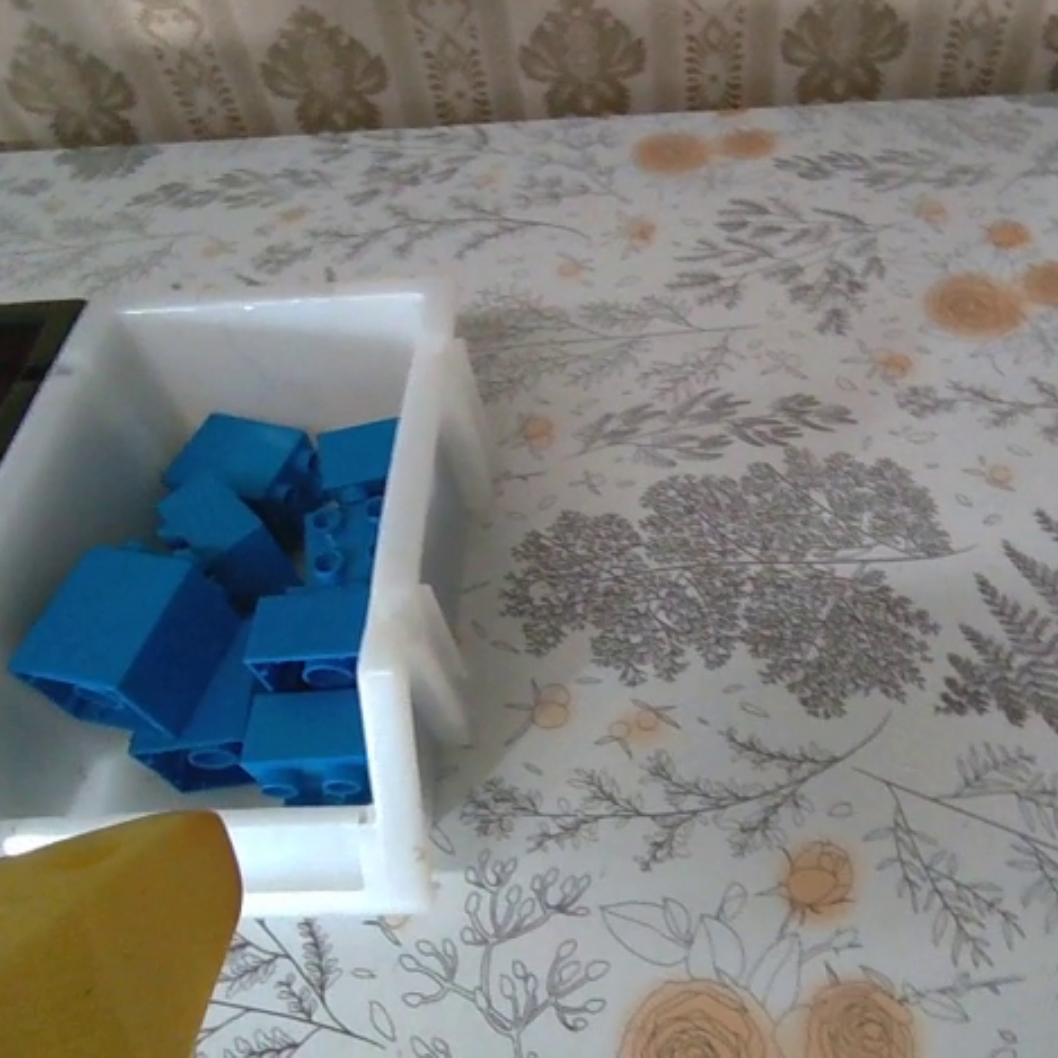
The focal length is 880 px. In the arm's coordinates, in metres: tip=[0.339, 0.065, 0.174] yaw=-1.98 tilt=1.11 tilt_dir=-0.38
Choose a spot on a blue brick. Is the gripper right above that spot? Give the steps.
Blue brick: at (127, 646)
Going straight down, the gripper lands at: (709, 1057)
Error right in the picture ≈ -0.142 m
Error up in the picture ≈ 0.083 m
Picture right, in the arm's axes = (cos(yaw), sin(yaw)) = (cos(-1.98), sin(-1.98)) = (-0.398, -0.917)
Picture up, in the arm's axes = (-sin(yaw), cos(yaw)) = (0.917, -0.398)
Move = error right · picture right + error up · picture up = -0.142 · (-0.398, -0.917) + 0.083 · (0.917, -0.398) = (0.133, 0.097) m
Target = tip + move = (0.339, 0.065) + (0.133, 0.097) = (0.472, 0.162) m
Length of the move = √(0.133² + 0.097²) = 0.165 m
Lined up (within 0.02 m)? 0.165 ≥ 0.02, so no
